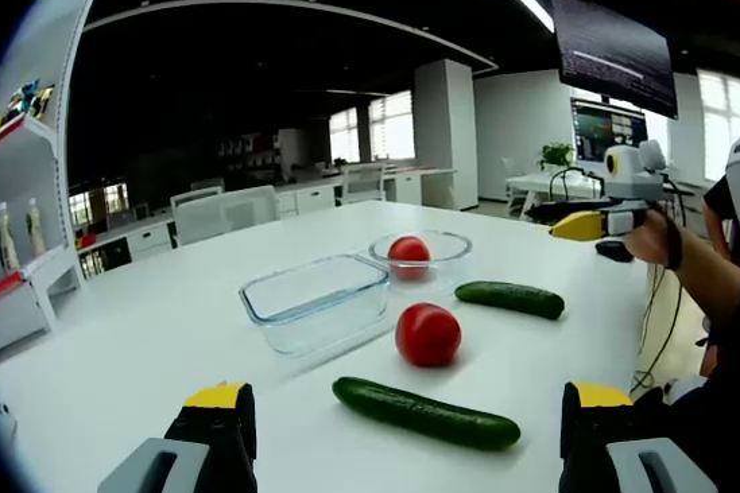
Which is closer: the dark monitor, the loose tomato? The loose tomato, I think.
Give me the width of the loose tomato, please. Looks like 0.067 metres.
